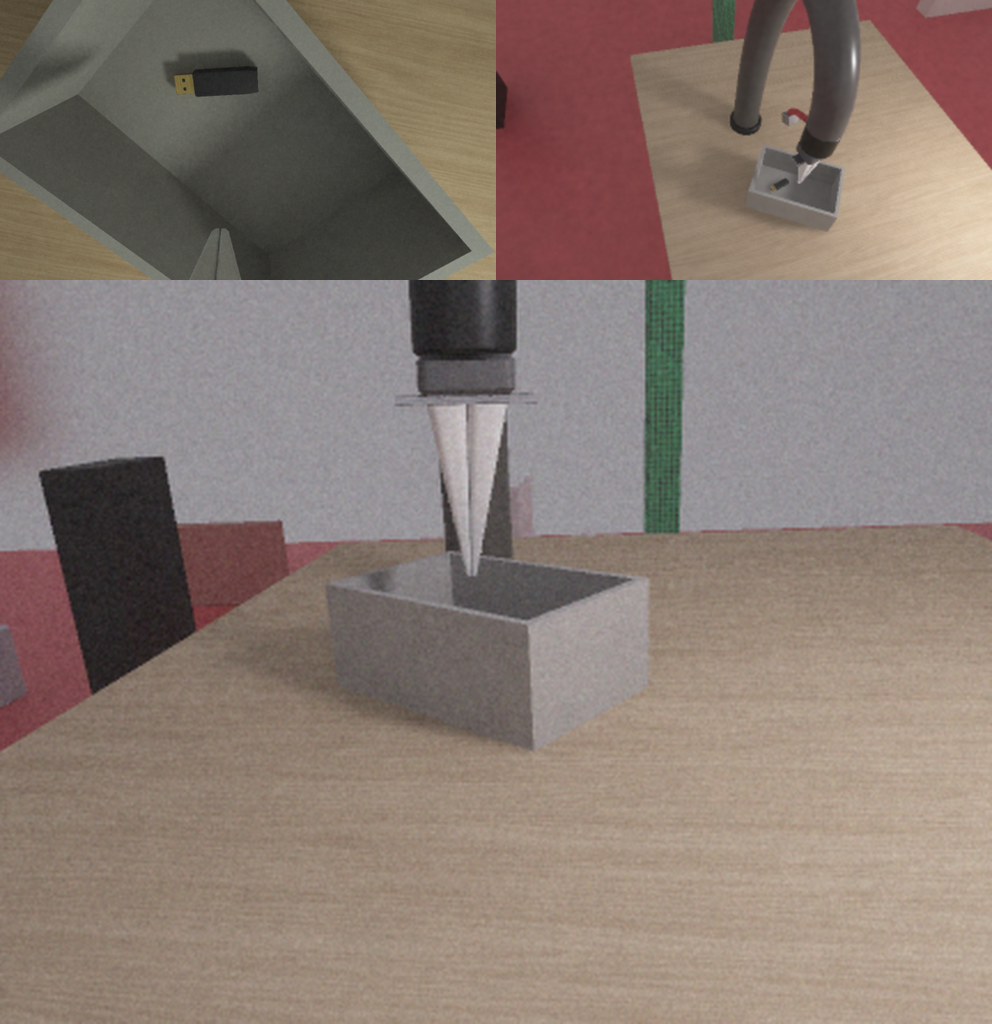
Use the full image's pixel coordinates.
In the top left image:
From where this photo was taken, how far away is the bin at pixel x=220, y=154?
around 21.6 cm

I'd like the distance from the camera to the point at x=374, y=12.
around 18.3 cm

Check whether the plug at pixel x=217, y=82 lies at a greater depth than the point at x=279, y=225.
no

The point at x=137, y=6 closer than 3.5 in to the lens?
no

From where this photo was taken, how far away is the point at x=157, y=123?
around 20.8 cm

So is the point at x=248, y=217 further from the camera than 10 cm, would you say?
yes

